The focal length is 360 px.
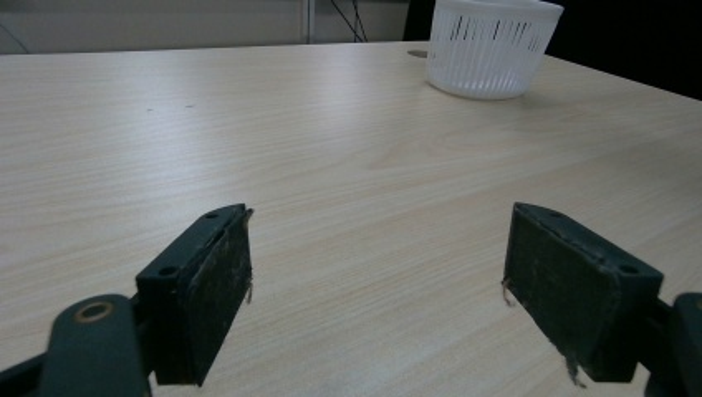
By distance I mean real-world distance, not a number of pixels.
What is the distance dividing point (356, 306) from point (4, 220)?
0.183 m

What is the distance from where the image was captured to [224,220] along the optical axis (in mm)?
84

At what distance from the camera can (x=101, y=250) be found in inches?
6.76

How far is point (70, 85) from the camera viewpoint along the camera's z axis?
1.097ft

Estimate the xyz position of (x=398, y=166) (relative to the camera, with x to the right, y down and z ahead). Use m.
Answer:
(0.035, -0.024, 0.270)

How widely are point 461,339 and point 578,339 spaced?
0.086 meters

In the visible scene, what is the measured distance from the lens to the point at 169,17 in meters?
1.374

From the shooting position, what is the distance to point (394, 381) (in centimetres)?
13.5

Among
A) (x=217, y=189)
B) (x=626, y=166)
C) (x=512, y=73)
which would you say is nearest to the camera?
(x=217, y=189)

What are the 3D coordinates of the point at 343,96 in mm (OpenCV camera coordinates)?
(-8, -109, 383)

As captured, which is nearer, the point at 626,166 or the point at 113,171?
the point at 113,171

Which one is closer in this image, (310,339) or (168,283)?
(168,283)

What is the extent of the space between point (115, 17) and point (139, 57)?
1.161m

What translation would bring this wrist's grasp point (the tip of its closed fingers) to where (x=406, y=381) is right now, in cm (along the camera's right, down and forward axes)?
(1.1, 6.2, 2.2)

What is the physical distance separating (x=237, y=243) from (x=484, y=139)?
28.9 centimetres

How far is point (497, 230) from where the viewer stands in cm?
21.8

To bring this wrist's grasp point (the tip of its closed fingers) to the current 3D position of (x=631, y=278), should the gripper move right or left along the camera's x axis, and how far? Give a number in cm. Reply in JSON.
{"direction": "right", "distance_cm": 3.9}

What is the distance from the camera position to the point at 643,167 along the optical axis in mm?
314

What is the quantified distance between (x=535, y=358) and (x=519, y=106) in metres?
0.339

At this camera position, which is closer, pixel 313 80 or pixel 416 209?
pixel 416 209

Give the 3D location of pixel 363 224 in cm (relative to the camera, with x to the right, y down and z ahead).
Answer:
(0.7, 1.5, 20.9)

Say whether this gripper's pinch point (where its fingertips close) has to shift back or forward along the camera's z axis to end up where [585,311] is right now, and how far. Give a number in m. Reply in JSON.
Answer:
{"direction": "back", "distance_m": 0.043}

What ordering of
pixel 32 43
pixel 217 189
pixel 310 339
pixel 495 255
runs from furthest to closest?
pixel 32 43 → pixel 217 189 → pixel 495 255 → pixel 310 339

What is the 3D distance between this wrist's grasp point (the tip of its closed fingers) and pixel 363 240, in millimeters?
86

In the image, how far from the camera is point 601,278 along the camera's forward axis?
0.216 ft

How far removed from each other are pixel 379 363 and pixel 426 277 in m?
0.054

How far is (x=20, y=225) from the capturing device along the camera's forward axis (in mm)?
179
